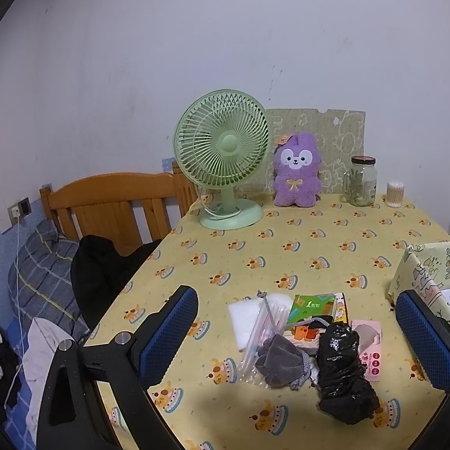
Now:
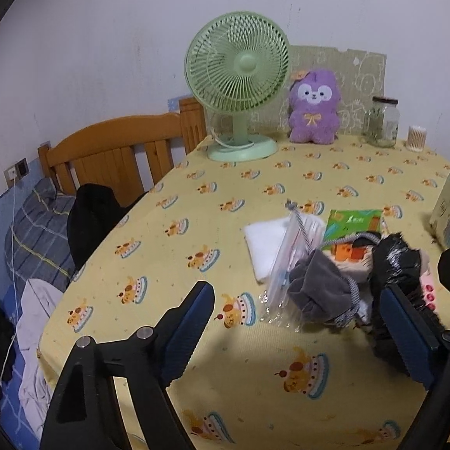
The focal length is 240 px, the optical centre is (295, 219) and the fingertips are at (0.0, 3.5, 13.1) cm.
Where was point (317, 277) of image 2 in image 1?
[275, 357]
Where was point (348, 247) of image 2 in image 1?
[304, 328]
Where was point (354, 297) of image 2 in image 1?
[306, 366]
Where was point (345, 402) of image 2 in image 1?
[298, 438]
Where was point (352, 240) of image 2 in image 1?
[309, 322]
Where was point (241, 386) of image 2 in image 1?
[225, 425]
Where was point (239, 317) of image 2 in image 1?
[225, 376]
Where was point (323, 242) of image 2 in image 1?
[287, 324]
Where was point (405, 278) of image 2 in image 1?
[342, 357]
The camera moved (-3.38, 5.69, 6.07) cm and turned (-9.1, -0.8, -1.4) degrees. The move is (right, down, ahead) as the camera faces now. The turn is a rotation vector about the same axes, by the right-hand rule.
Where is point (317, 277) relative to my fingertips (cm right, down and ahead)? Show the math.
Same point in image 1: (275, 357)
Lens distortion: too large to triangulate
Depth by eye ≈ 15.8 cm
Right of the camera = (x - centre x) * depth / focal length = (317 - 295) * 15.8 / 240 = 1.4 cm
Down from the camera = (y - centre y) * depth / focal length = (277 - 219) * 15.8 / 240 = 3.8 cm
Offset = (right, down, depth) - fingertips = (1.4, 3.8, 15.8) - (0.0, 3.5, 13.1) = (1.4, 0.3, 2.7) cm
Would closing now pinch that exact spot? no
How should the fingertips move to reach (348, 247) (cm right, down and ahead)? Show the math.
Same point in image 1: (304, 328)
Lens distortion: small
With the camera's turn undone = (304, 328) rotated by (9.1, 0.8, 1.4) degrees = (305, 285)
Parallax in x = 305 - 348 = -43 px
Pixels from centre = 305 - 295 = 10 px
Depth = (focal length * move right - pixels from centre * move ahead) / parallax = (240 * (-3.38) - 10 * 6.07) / (-43) = (-811.2 - 60.7) / (-43) = -871.9 / (-43) = 20.3 cm
Right of the camera = (x - centre x) * depth / focal length = (348 - 295) * 20.3 / 240 = 4.5 cm
Down from the camera = (y - centre y) * depth / focal length = (247 - 219) * 20.3 / 240 = 2.4 cm
Offset = (right, down, depth) - fingertips = (4.5, 2.4, 20.3) - (0.0, 3.5, 13.1) = (4.5, -1.1, 7.2) cm
Would closing now pinch that exact spot? no
